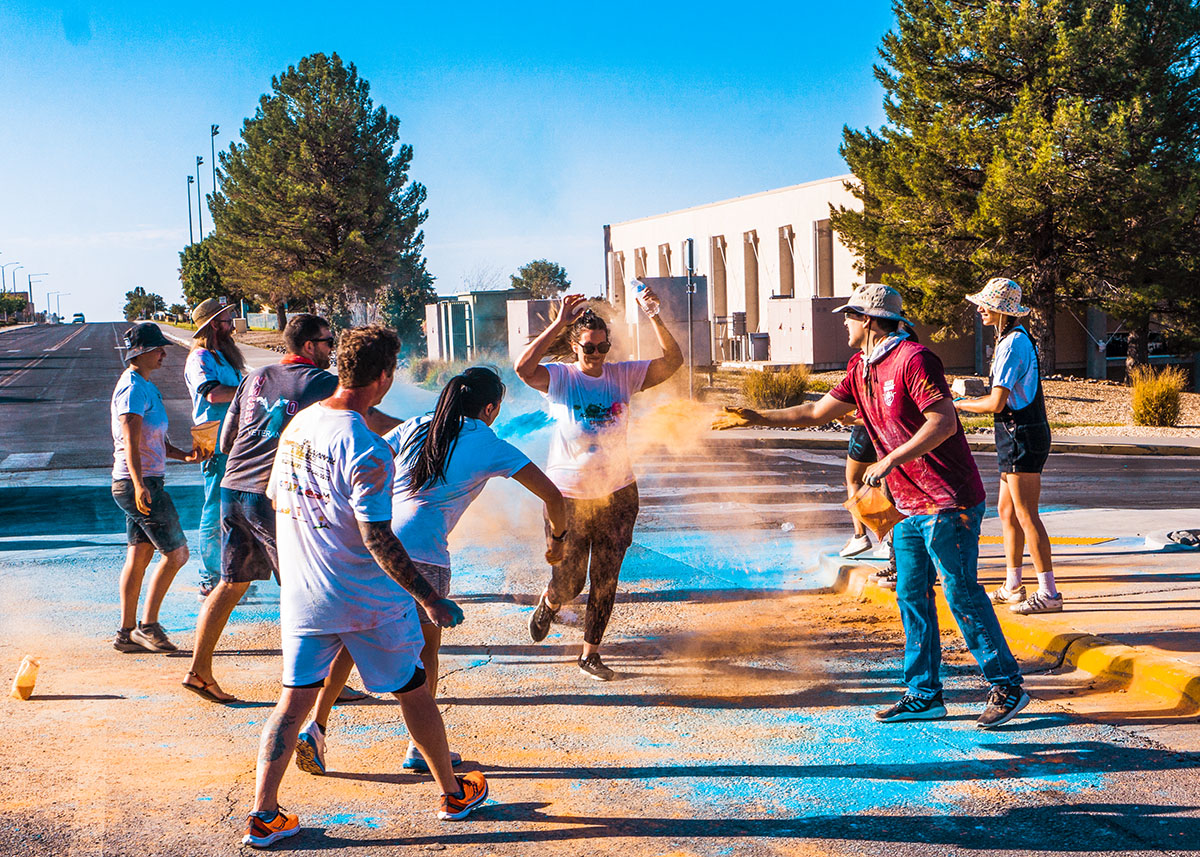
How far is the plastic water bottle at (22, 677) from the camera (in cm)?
531.6
